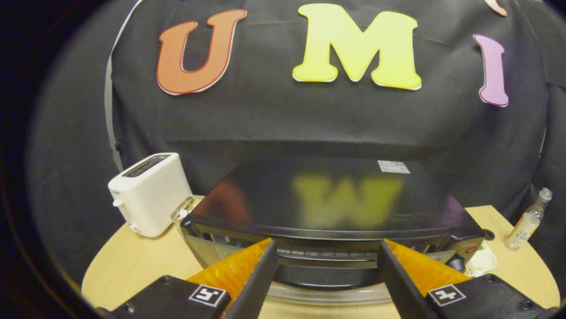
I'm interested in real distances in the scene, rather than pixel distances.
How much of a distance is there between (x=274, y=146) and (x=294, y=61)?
27.1 centimetres

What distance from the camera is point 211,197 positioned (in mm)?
235

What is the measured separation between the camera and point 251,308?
76 mm

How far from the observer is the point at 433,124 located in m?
0.447

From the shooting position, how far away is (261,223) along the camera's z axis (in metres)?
0.184

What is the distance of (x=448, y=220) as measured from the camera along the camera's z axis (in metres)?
0.149

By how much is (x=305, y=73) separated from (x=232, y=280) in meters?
0.525

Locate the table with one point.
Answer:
(123,264)

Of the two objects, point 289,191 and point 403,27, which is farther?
point 403,27

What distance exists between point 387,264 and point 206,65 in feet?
2.135

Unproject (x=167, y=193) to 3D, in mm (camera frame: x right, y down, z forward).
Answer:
(-301, 91, 443)

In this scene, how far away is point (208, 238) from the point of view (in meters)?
0.193

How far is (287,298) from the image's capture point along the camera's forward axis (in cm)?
23.1

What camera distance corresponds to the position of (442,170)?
483 millimetres

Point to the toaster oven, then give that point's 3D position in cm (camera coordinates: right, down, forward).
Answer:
(333,214), at (4.8, 6.3, 18.9)

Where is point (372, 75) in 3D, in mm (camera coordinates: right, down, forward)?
(223, -262, 456)

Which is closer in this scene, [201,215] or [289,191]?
[201,215]

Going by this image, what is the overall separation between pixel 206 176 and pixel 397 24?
795 mm

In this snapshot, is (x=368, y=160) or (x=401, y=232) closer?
(x=401, y=232)
